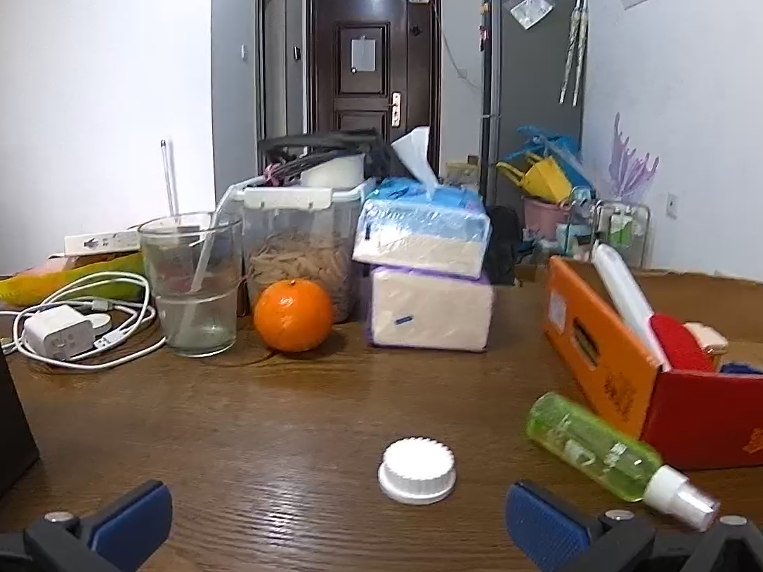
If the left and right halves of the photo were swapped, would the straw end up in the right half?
Yes
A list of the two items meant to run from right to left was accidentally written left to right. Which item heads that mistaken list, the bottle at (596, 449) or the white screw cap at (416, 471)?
The white screw cap
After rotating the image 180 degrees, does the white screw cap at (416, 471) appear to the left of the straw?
Yes
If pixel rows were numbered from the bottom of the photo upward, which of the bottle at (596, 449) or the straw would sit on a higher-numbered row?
The straw
